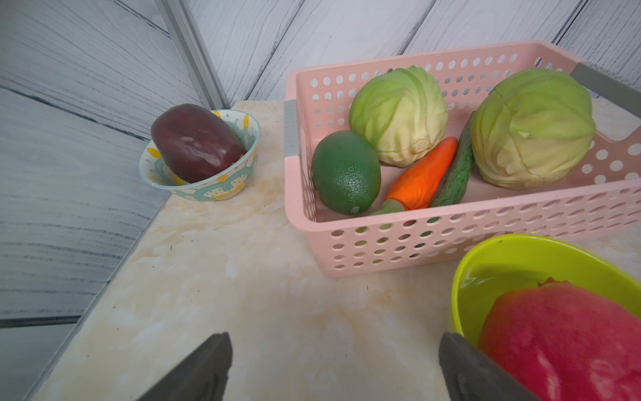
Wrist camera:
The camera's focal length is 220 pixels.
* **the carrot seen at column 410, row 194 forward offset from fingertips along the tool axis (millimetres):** 117
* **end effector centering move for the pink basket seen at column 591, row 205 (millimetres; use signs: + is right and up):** 158, 30
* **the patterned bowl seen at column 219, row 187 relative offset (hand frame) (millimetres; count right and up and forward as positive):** -99, 11, 130
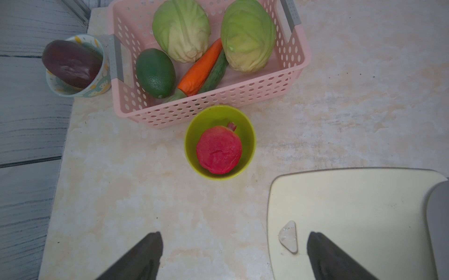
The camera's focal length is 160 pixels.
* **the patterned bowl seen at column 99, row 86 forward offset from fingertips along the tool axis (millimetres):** 250
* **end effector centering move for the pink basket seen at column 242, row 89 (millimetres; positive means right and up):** 21, 53
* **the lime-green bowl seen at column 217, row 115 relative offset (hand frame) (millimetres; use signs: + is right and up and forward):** -18, 13, 193
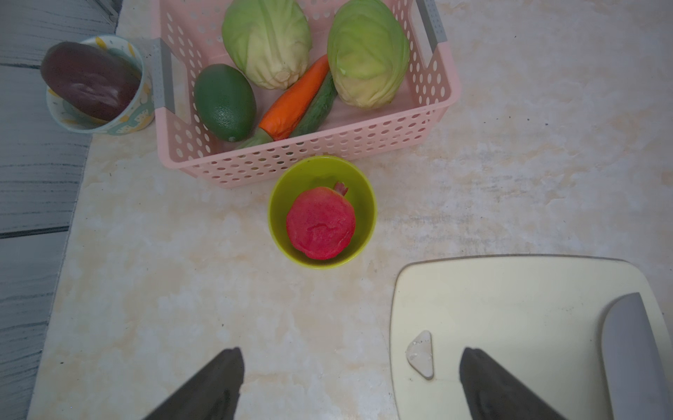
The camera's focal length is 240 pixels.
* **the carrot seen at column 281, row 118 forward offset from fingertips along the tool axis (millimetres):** 234
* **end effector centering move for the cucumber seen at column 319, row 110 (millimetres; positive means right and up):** -29, 69
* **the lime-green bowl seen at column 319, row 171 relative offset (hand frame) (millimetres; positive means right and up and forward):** -26, 15, 191
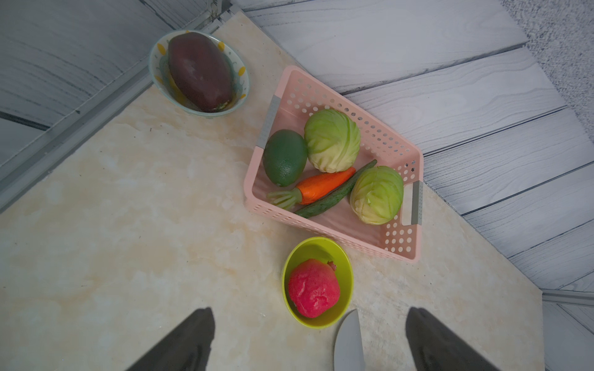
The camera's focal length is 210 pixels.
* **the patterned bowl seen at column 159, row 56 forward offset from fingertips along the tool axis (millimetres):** 244
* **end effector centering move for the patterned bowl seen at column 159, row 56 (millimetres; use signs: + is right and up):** -180, 115
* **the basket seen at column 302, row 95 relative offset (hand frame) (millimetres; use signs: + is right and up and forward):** 0, 68, 311
